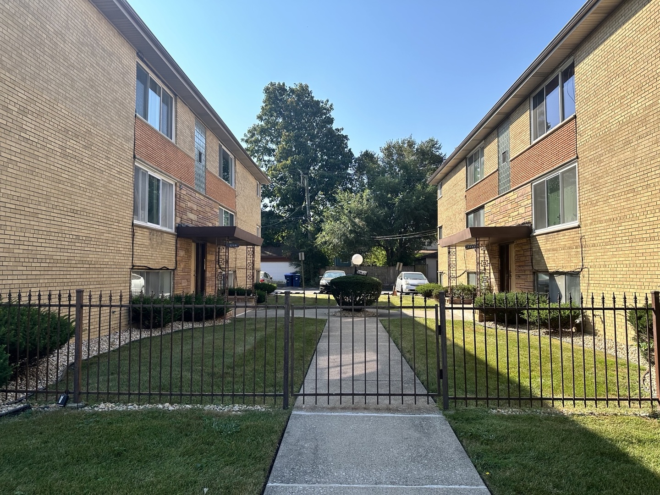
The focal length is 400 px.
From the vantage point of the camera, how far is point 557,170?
35.6 ft

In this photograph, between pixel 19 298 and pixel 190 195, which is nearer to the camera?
pixel 19 298

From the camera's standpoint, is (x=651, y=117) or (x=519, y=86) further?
(x=519, y=86)

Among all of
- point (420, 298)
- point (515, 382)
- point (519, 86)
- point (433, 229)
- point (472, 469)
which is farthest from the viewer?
point (433, 229)

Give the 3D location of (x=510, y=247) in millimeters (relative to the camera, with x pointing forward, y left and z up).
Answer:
(14406, -6493, -8)

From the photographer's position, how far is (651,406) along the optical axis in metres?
4.70

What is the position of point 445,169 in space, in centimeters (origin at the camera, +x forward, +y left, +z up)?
(2164, -623, 423)

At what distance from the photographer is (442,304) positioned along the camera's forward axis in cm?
470

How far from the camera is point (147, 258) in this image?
10.6m

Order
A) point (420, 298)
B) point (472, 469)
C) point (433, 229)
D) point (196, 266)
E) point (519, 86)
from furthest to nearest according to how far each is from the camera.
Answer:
point (433, 229) > point (420, 298) > point (196, 266) > point (519, 86) > point (472, 469)

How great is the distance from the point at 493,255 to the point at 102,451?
14.9 m

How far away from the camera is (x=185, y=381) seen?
5.73 m

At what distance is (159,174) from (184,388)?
7.80m

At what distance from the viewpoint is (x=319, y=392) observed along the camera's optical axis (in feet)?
17.5

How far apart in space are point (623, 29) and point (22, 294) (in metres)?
12.4

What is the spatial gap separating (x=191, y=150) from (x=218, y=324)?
20.8 feet

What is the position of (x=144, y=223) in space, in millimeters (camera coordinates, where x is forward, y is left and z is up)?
(10562, 4906, 635)

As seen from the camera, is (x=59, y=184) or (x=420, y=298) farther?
(x=420, y=298)

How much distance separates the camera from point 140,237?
405 inches

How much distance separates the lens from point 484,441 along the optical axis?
381 cm

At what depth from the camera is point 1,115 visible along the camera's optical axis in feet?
20.7

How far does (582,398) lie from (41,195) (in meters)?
8.84

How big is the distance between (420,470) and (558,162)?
1007 cm
